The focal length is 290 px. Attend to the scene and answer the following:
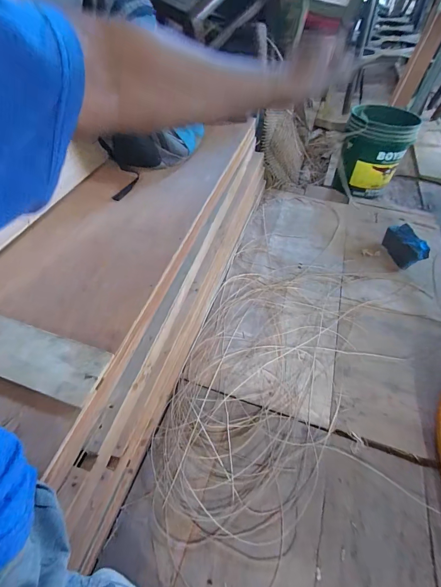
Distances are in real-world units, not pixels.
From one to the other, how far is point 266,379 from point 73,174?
770 mm

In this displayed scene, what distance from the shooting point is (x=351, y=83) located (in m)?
2.145

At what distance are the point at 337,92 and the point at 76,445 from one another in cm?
272.1

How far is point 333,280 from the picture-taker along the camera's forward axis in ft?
3.409

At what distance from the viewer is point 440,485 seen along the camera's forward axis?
655mm

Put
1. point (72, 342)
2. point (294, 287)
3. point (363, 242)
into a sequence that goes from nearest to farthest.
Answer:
point (72, 342) → point (294, 287) → point (363, 242)

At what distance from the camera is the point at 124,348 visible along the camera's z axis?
20.74 inches

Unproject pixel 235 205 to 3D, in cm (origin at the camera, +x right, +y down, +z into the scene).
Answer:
(4.9, -29.3, 97.2)

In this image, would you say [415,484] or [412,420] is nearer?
[415,484]

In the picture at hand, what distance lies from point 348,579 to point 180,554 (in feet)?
1.051

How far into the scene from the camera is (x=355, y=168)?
132.7 centimetres

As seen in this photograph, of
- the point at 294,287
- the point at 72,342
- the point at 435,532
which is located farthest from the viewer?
the point at 294,287

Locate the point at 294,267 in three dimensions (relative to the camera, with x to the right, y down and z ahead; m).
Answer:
(0.271, -0.097, 1.067)

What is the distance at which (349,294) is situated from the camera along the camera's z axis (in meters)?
1.001

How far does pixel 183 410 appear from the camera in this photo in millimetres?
715

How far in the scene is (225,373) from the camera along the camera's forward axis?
78.9 centimetres

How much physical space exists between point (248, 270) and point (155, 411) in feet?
1.899

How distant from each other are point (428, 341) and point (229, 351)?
0.617 metres

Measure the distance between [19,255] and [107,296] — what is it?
25.3 cm

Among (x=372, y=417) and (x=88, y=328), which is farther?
(x=372, y=417)

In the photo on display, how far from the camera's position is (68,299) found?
0.584 meters

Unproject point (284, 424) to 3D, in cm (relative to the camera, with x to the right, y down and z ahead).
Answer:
(15.7, 32.2, 71.5)

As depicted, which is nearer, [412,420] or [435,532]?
[435,532]
